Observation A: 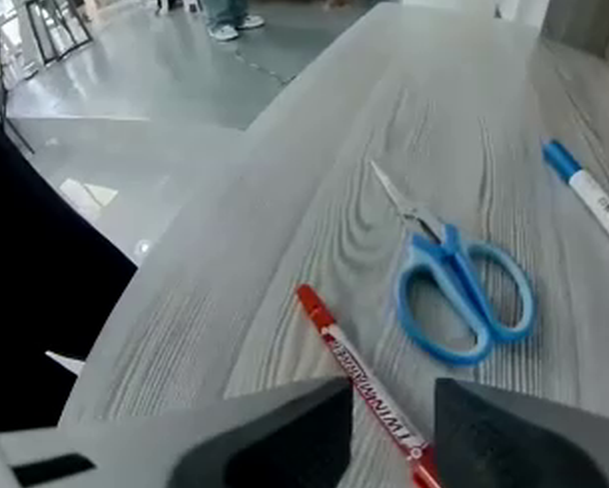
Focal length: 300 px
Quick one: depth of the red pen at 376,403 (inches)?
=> 4.6
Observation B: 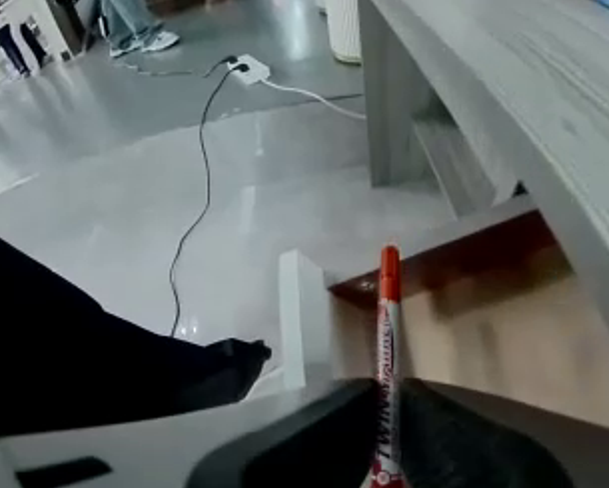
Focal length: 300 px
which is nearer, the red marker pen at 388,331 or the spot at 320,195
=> red marker pen at 388,331
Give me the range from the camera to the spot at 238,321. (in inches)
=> 33.7
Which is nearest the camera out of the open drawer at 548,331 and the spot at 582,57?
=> spot at 582,57
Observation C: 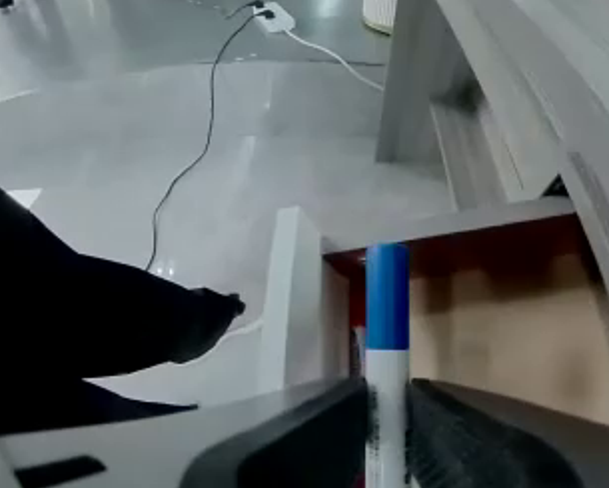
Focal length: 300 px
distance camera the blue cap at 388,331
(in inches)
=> 4.5
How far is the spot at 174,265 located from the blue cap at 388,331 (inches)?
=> 33.9
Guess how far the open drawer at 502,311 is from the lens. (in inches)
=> 5.7
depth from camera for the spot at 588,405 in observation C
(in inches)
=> 3.9
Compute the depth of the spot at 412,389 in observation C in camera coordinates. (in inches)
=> 4.1
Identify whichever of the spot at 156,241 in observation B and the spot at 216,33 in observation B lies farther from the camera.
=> spot at 216,33 in observation B
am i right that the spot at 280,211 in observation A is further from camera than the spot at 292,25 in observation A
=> no
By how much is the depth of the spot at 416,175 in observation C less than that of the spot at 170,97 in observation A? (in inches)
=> 20.4
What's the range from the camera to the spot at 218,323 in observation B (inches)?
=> 34.3
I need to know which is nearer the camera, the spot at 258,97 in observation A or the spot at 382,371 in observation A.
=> spot at 382,371 in observation A
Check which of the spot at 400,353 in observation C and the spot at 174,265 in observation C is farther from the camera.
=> spot at 174,265 in observation C
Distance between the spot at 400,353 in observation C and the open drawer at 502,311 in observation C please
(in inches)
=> 3.2
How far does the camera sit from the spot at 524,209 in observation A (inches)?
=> 6.4
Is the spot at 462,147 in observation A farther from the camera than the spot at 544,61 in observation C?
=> yes
